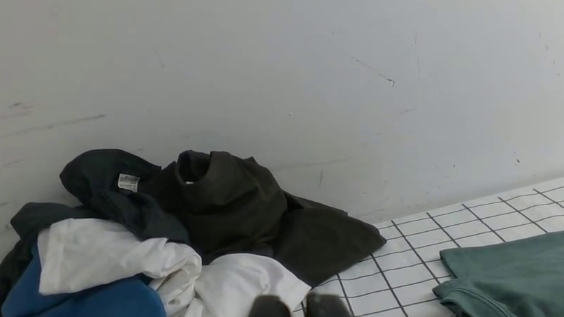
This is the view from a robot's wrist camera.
I need to know which of the surface at column 180, row 245 and the surface at column 375, row 147 is farther from the camera.
surface at column 375, row 147

I need to know which of the surface at column 15, row 313 and the surface at column 481, row 98 is farther from the camera.
surface at column 481, row 98

does the camera sit more than 40 cm from the surface at column 256, row 65
(Y/N)
Y

In three-dimensional space, how far apart are the surface at column 15, row 313 and the surface at column 481, row 98 (centimetres)? Number only.
62.1

Determine whether the surface at column 67, row 33 is positioned at a distance of less than 110 cm from the camera. (Y/N)
Y

